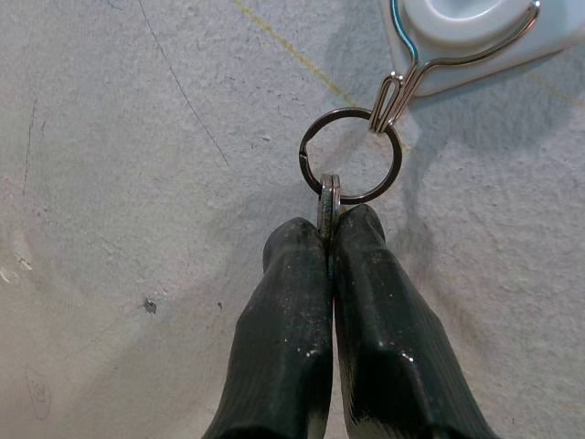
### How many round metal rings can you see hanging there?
There is one round metal ring.

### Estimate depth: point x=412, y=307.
0.063 m

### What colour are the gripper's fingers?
The gripper's fingers are black.

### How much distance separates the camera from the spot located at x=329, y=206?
0.113 m

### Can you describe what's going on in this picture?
A gripper is reaching up from the bottom of the view and pinching a thin metal piece attached to a round metal ring. The ring hangs on a bent wire hook with a smooth base, against a pale, scuffed surface with a few thin lines on it.

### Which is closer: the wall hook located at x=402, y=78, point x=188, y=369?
The wall hook located at x=402, y=78

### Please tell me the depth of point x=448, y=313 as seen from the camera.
0.109 m

